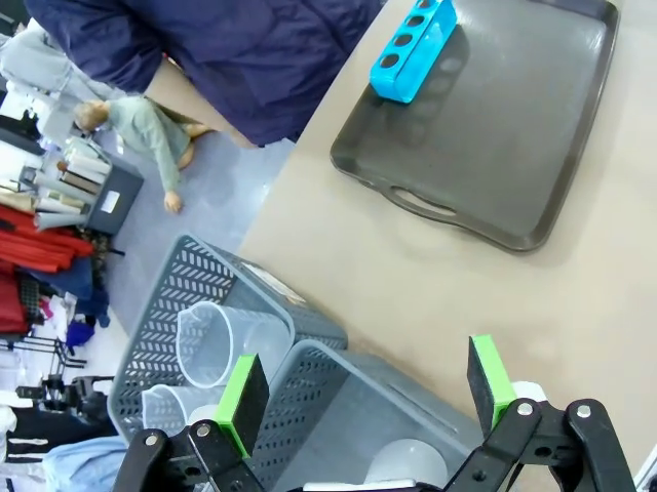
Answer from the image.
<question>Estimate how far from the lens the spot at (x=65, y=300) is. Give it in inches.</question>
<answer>93.4 inches</answer>
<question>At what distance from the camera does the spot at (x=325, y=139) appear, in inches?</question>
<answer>20.4 inches</answer>
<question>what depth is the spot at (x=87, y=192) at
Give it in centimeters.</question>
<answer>227.3 centimeters</answer>
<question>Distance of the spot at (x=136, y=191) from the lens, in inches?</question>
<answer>99.1 inches</answer>
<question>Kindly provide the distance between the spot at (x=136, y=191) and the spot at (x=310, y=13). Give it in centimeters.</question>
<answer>246.7 centimeters</answer>
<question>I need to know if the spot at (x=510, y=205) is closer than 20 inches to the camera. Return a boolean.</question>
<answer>true</answer>
